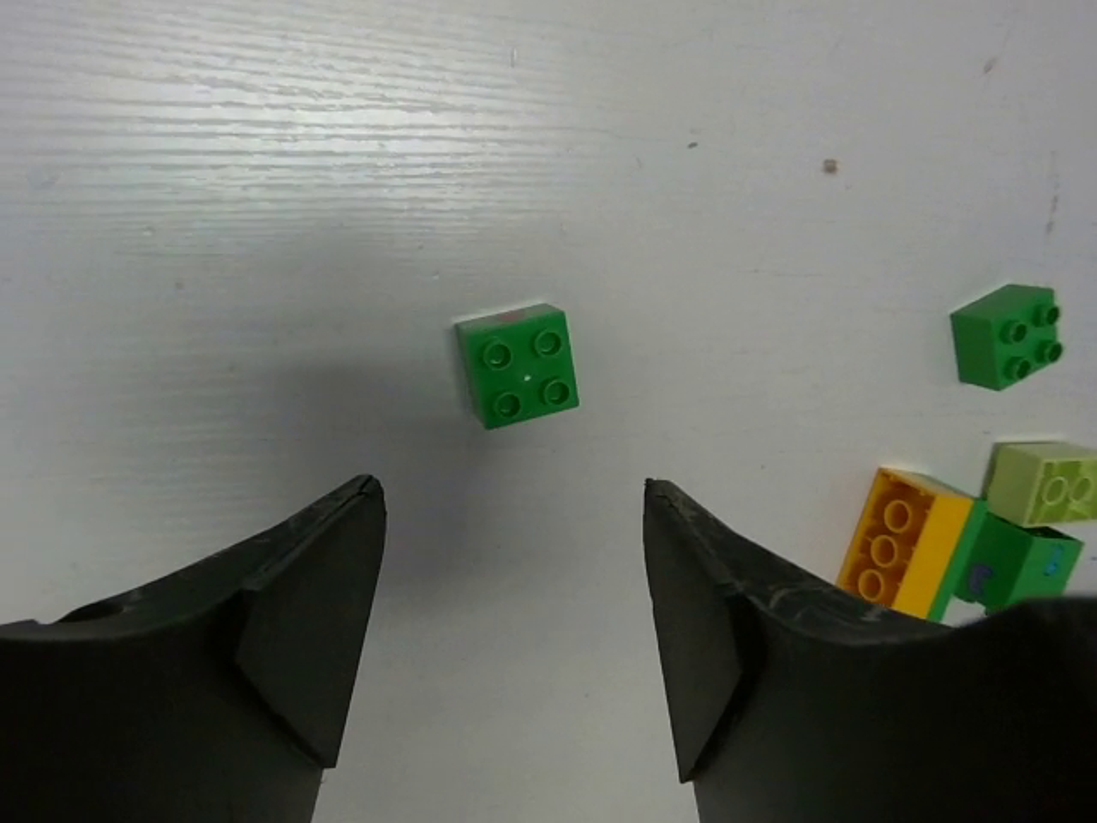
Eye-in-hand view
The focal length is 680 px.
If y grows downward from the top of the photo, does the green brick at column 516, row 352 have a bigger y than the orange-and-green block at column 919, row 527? no
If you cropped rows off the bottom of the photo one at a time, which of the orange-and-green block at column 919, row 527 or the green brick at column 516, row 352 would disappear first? the orange-and-green block
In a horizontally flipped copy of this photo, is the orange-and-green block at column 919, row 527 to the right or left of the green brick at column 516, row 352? left
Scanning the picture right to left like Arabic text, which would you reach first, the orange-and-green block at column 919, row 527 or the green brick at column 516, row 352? the orange-and-green block
